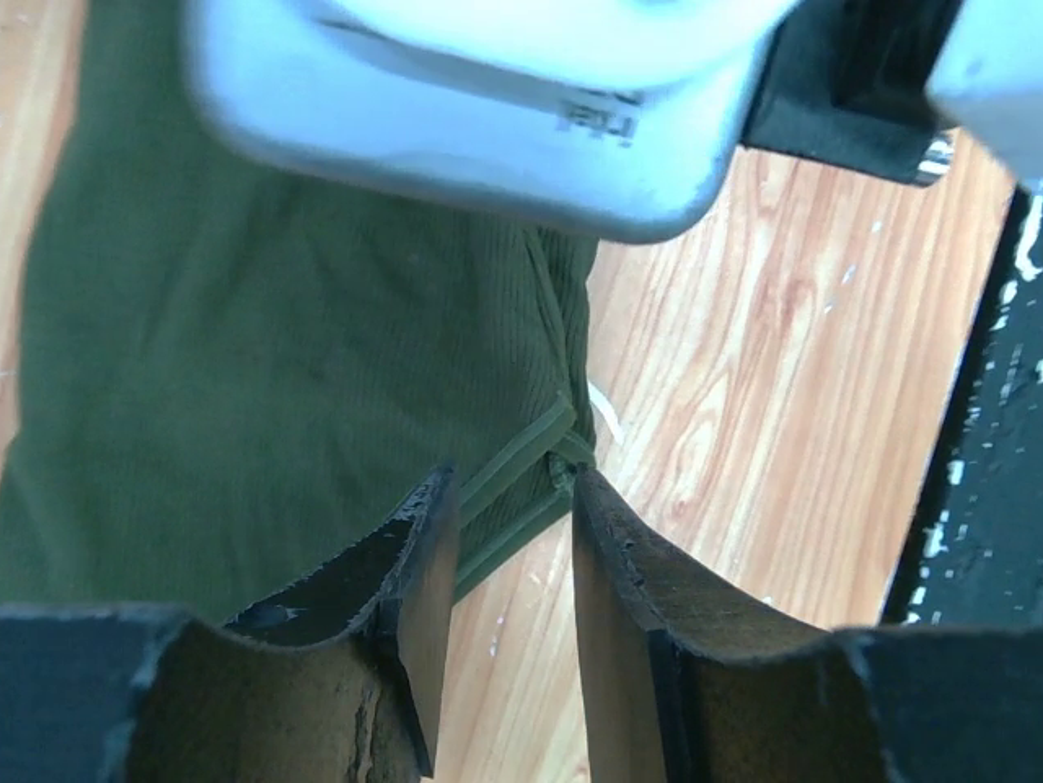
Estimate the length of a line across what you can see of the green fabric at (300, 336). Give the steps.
True span ≈ 15.6 cm
Opposite edges: (24, 291), (585, 384)
Span in pixels = √((585 - 24)² + (384 - 291)²) = 569 px
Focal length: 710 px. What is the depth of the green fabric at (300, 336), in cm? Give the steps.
Depth = focal length · true span / span in pixels = 710 · 15.6 / 569 = 19.5 cm
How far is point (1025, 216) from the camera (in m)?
0.216
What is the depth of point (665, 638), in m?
0.066
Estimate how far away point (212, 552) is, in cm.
19.8
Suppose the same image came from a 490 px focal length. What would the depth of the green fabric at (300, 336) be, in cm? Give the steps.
Depth = focal length · true span / span in pixels = 490 · 15.6 / 569 = 13.4 cm
